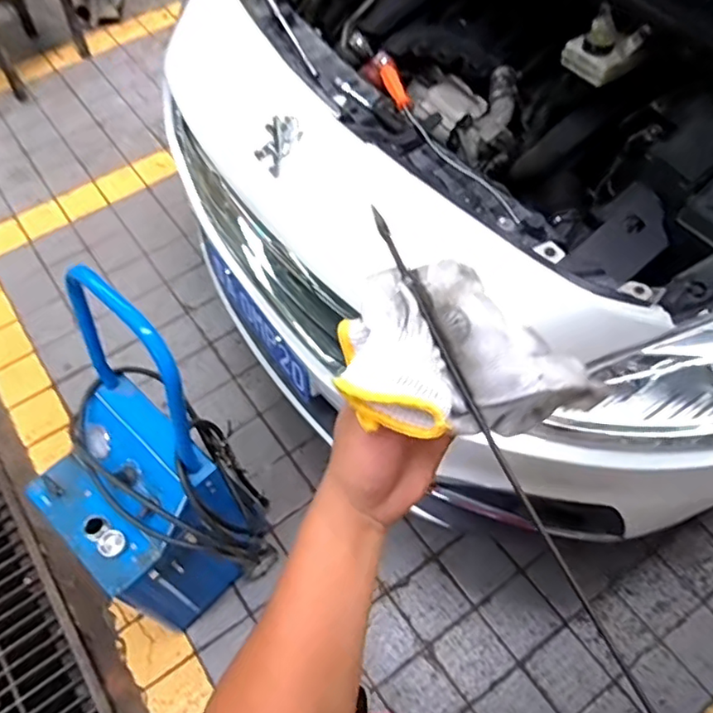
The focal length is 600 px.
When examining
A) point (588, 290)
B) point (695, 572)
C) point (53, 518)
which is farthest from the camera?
point (695, 572)

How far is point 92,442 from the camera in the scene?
1.105 metres

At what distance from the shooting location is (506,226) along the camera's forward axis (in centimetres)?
92.9

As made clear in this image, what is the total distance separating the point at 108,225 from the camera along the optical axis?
6.961 feet

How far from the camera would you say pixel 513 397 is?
0.381 m

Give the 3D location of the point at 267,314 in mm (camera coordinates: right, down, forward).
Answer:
(-189, -86, 1268)

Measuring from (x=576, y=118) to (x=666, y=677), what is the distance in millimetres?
1253

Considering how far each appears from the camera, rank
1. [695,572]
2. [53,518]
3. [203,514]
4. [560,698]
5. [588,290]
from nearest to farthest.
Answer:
[588,290] < [203,514] < [53,518] < [560,698] < [695,572]

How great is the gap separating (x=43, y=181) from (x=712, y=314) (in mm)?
2225

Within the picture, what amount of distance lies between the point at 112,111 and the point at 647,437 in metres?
2.402

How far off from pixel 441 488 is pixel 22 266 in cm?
164.2

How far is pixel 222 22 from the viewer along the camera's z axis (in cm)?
125.8

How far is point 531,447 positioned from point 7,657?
4.609ft

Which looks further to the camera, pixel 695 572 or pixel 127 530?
pixel 695 572

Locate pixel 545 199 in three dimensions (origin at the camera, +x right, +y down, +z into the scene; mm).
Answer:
(363, -301, 1193)

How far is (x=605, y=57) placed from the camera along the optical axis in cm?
103.0

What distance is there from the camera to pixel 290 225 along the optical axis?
1.031m

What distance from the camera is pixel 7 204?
2.156 m

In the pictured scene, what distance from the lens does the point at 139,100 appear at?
8.251 feet

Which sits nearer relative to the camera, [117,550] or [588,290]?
[588,290]

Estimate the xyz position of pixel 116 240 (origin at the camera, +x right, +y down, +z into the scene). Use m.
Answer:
(-0.837, -0.398, 2.080)

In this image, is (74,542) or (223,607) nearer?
(74,542)

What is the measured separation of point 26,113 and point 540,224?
7.534 feet
